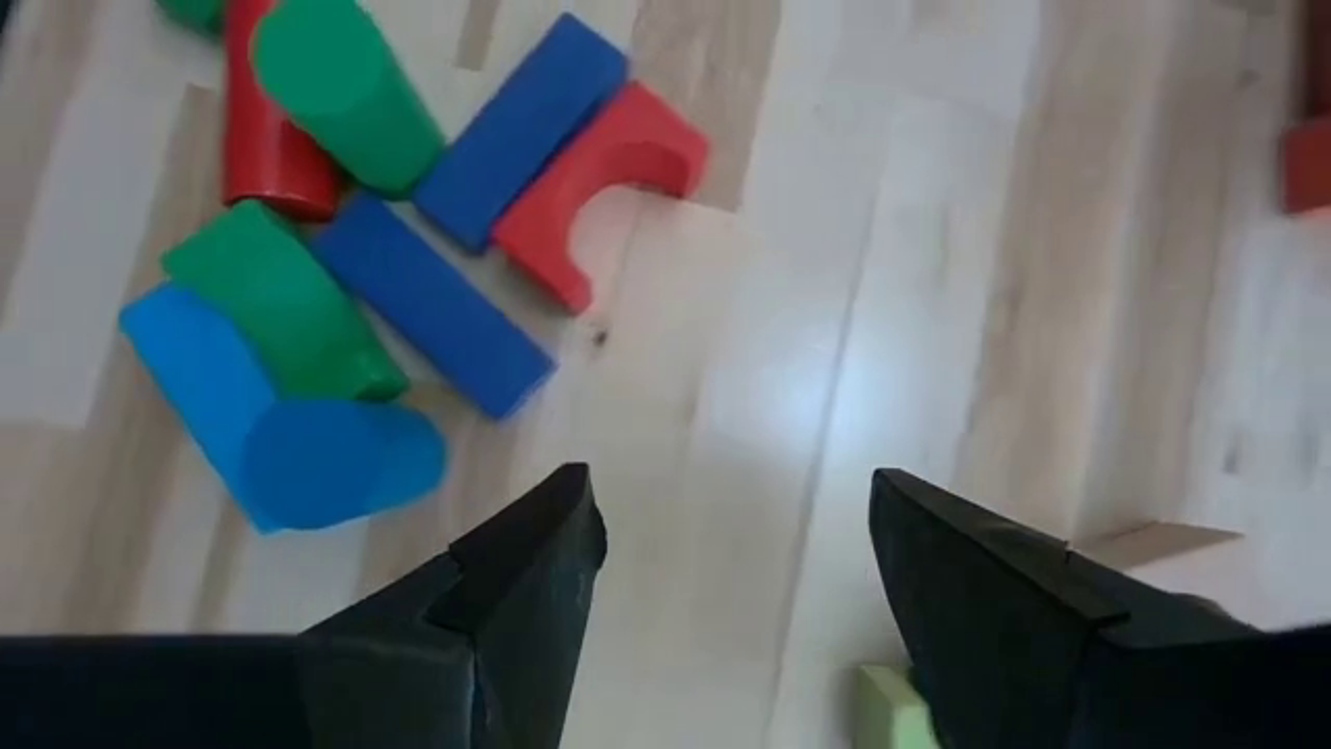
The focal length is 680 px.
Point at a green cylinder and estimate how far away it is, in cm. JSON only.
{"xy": [329, 73], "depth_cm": 15.3}
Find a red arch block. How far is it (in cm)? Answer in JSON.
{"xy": [639, 146], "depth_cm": 19.0}
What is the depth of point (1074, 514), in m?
0.220
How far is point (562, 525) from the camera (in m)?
0.083
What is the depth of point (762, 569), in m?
0.212
